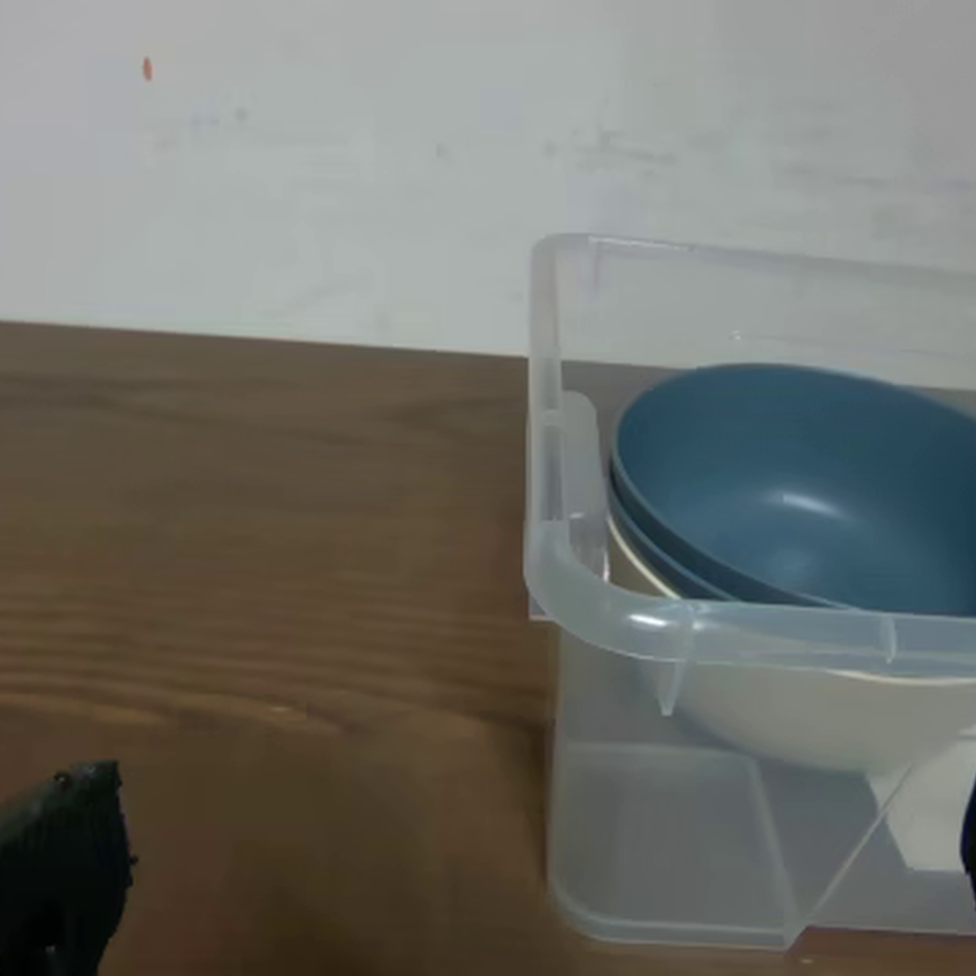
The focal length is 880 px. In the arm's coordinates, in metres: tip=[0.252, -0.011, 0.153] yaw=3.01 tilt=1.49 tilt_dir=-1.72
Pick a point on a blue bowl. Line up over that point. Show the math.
Blue bowl: pixel (828, 492)
Spot straight below the gripper: below the picture
Error right in the picture: about 0.143 m
Error up in the picture: about 0.256 m
Picture right, in the arm's axes = (cos(yaw), sin(yaw)) = (cos(3.01), sin(3.01)) = (-0.991, 0.131)
Picture up, in the arm's axes = (-sin(yaw), cos(yaw)) = (-0.131, -0.991)
Move = error right * picture right + error up * picture up = 0.143 * (-0.991, 0.131) + 0.256 * (-0.131, -0.991) = (-0.175, -0.235) m
New position = tip + move = (0.252, -0.011) + (-0.175, -0.235) = (0.077, -0.246) m
Length of the move = sqrt((-0.175)^2 + (-0.235)^2) = 0.293 m
Lined up before moving (within 0.02 m)? 0.293 >= 0.02, so no
